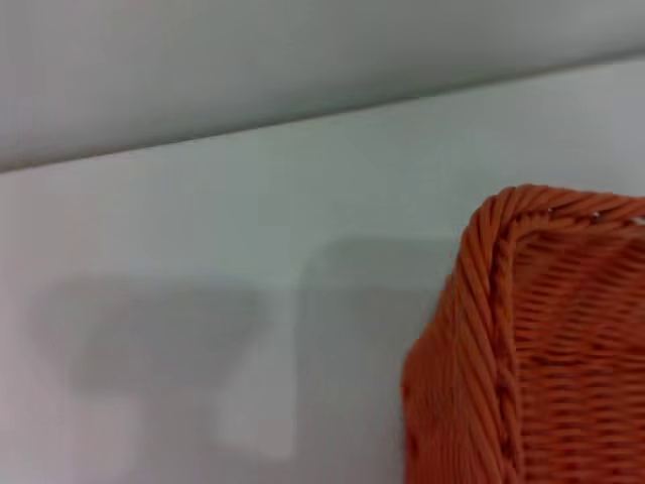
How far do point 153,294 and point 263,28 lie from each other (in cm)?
14.4

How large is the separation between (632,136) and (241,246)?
0.27 meters

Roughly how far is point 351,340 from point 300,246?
0.06 metres

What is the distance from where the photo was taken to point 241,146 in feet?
1.15

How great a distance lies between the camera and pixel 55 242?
0.30 meters

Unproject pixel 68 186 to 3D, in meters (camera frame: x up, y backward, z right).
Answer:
(0.030, -0.319, -0.128)

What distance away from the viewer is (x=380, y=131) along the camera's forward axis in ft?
1.22

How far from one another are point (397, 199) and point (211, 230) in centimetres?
10.7

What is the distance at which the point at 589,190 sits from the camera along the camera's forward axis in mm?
380

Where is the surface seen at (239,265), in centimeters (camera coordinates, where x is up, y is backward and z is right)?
(-1.1, -31.4, -3.9)

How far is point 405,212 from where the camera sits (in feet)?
1.14

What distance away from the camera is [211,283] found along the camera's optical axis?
0.31 m

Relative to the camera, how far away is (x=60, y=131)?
32.3 centimetres

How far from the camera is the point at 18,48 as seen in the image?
0.27 m

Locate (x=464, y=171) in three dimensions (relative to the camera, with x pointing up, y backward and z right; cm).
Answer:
(4.4, -36.8, 8.9)

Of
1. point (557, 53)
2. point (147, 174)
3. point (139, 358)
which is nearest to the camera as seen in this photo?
point (139, 358)

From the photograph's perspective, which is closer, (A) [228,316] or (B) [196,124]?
(A) [228,316]

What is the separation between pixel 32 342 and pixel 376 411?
159 millimetres

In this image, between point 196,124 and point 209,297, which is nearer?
point 209,297

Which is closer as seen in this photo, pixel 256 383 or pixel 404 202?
pixel 256 383

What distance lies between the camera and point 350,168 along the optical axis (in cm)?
35.6

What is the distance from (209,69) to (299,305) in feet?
0.43

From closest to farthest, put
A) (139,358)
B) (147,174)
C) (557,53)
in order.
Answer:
(139,358)
(147,174)
(557,53)
